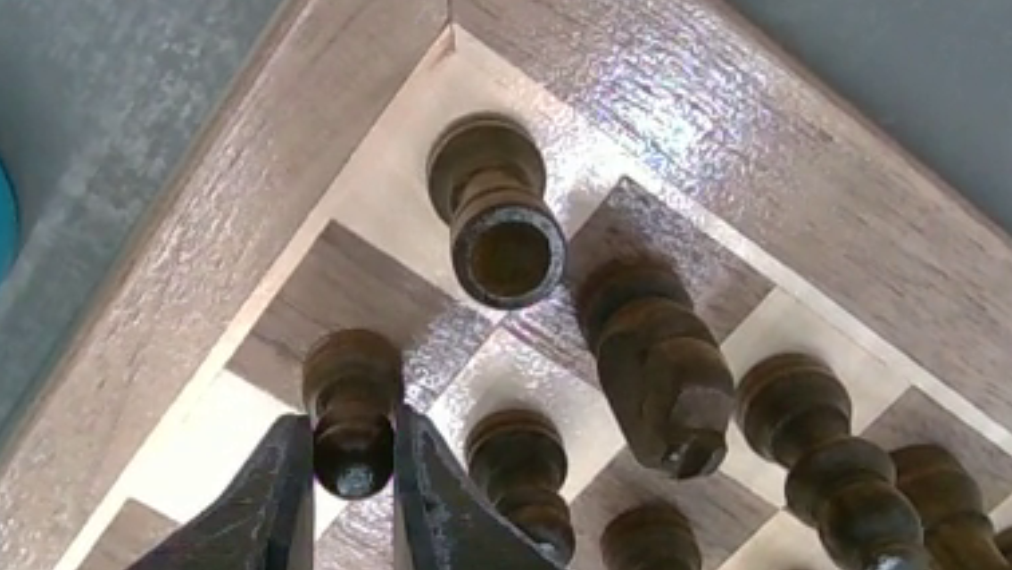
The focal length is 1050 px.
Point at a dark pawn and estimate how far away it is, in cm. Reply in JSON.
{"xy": [352, 397], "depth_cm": 14.8}
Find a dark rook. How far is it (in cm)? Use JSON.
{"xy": [491, 207], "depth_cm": 12.0}
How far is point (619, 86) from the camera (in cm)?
14.4
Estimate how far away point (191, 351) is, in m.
0.162
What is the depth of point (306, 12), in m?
0.139
